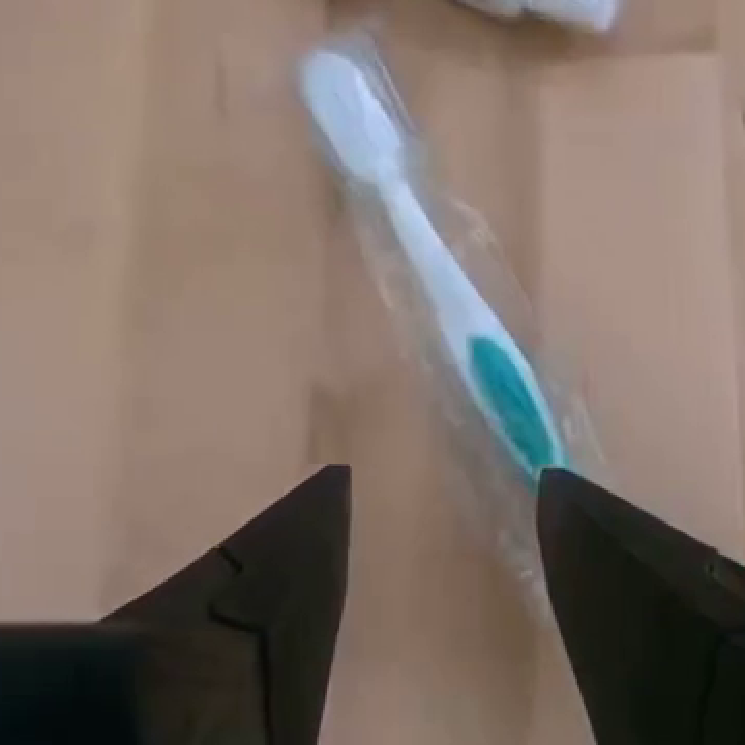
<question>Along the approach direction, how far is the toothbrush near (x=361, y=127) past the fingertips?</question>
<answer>5.5 cm</answer>
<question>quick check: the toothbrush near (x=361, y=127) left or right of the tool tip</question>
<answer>left</answer>
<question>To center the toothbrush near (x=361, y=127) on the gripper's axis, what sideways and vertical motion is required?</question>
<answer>1.8 cm to the left, 5.5 cm up</answer>
